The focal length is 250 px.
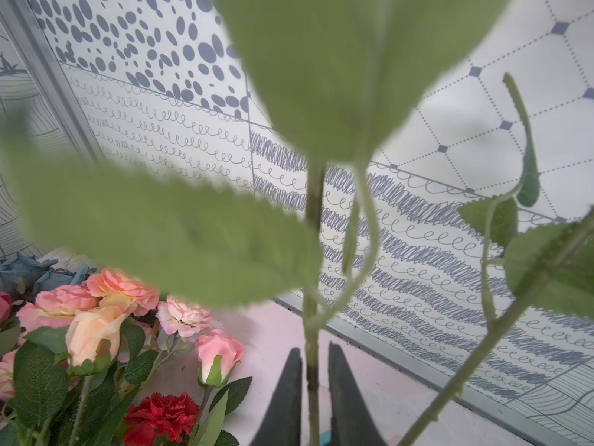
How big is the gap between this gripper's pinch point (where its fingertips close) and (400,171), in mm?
193

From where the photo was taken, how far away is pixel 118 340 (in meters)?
0.270

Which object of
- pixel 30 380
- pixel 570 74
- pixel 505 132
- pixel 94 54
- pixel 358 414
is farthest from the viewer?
pixel 94 54

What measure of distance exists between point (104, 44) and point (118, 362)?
0.376 meters

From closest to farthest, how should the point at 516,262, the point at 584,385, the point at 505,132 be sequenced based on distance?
the point at 516,262, the point at 505,132, the point at 584,385

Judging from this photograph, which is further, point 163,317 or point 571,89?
point 163,317

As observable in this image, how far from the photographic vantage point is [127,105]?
397mm

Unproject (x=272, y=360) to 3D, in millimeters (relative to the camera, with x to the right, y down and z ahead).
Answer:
(-34, 182, 360)

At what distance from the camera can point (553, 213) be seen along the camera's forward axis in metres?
0.189

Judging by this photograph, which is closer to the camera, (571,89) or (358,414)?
(358,414)

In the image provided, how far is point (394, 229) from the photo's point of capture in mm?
273

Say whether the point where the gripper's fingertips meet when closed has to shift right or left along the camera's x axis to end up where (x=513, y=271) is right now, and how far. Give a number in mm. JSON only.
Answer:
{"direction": "right", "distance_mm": 72}

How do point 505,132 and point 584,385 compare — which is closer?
point 505,132

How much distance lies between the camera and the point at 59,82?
1.427 ft

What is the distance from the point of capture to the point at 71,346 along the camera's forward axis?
0.809ft

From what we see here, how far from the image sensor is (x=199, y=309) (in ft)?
1.058

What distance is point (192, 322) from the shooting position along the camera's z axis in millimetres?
316

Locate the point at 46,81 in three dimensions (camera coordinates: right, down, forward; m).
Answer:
(-0.408, -0.215, 0.426)

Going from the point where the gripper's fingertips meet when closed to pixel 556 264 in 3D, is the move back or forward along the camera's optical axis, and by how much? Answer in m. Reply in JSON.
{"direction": "back", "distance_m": 0.018}

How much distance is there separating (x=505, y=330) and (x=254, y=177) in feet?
0.992

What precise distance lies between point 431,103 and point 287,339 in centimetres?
33.9

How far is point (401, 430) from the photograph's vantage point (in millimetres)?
307

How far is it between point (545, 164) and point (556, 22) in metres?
0.087

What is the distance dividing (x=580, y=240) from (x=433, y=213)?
0.174 meters

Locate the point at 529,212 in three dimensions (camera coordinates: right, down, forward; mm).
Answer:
(196, -8, 197)

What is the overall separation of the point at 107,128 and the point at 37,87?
4.29 inches

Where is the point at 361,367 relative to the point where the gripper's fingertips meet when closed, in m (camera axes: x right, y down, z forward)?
(0.086, 0.144, 0.260)
